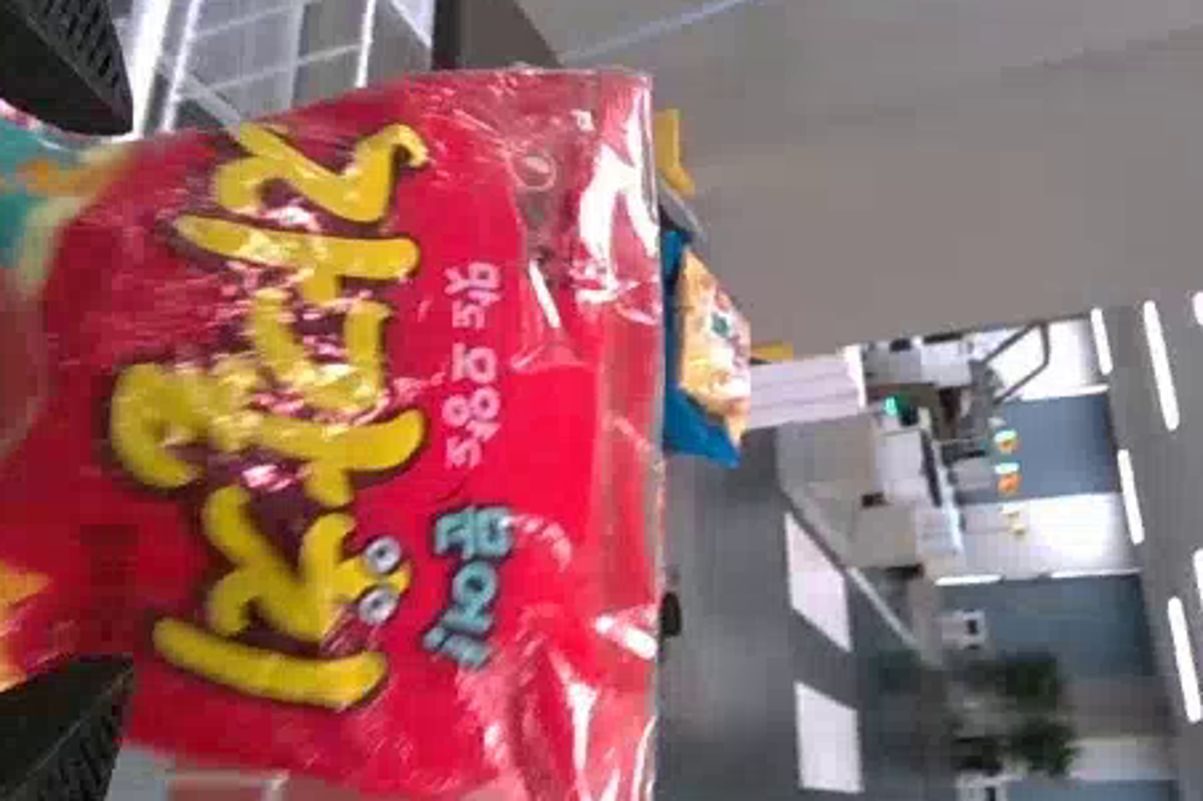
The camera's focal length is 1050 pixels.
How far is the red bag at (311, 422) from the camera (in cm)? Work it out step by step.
Real span ≈ 13.4 cm
Opposite edges: (307, 772), (315, 106)
Span in the image = √((315 − 307)² + (772 − 106)²) = 666 px
Distance from the camera = focal length × real span / span in the image = 1050 × 13.4 / 666 = 21.1 cm
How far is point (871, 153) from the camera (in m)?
1.536
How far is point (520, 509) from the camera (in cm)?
20.3
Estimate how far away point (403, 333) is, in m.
0.200
